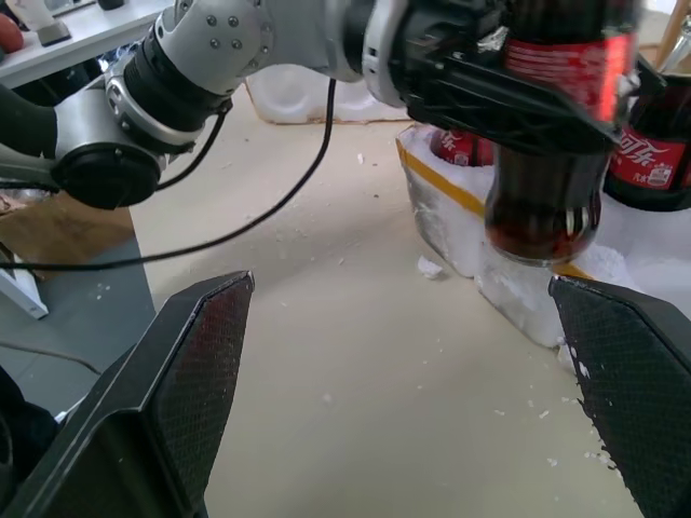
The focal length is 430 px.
How far away does the point at <665, 145> sit from the point where this was shot? Reply in plain English.
=> Its depth is about 250 mm.
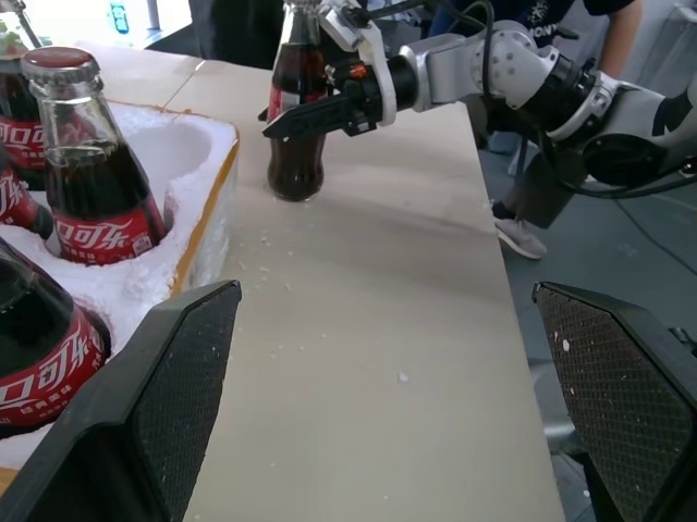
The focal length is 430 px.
How far away does the point at <526, 76> sit from the point where this was shot? Reply in plain English.
=> Its depth is about 376 mm.
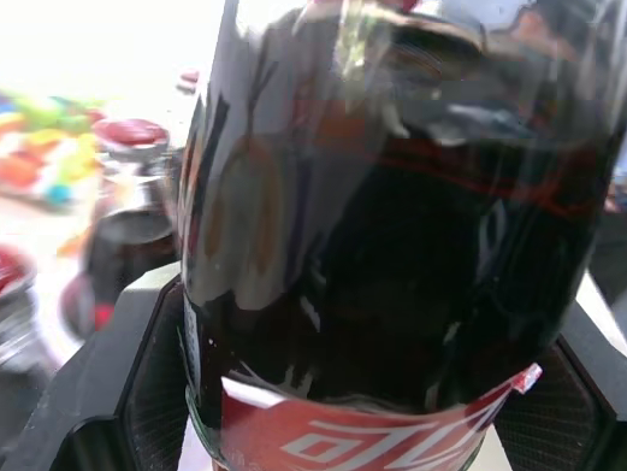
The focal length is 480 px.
How far away does the point at <106, 241> sit from the point where this was shot? Reply in plain English.
=> Its depth is about 193 mm.
